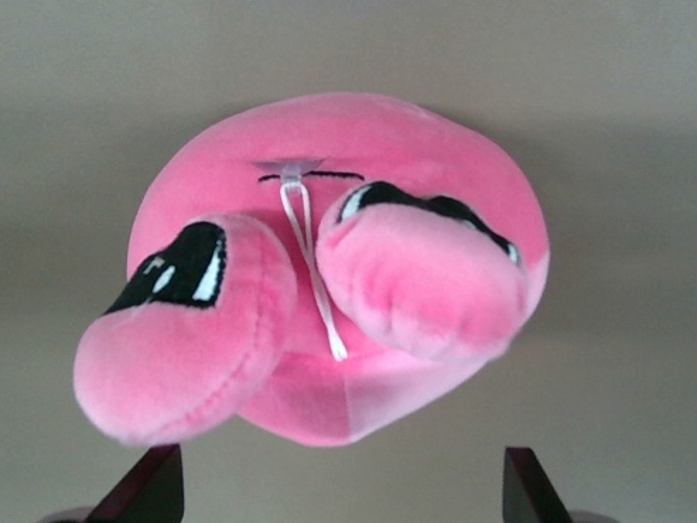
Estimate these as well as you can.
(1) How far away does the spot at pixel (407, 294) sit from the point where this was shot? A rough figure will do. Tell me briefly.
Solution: About 12 cm.
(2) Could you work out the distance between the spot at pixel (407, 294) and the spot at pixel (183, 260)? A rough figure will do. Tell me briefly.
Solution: Straight line: 6 cm.
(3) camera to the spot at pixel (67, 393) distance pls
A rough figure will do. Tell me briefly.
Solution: Around 38 cm.
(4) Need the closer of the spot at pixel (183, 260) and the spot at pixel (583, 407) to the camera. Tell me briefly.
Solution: I'd say the spot at pixel (183, 260).
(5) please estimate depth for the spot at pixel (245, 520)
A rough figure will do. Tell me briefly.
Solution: Estimated at 41 cm.
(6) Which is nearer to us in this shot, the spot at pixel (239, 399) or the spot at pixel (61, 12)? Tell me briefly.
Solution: I'd say the spot at pixel (239, 399).
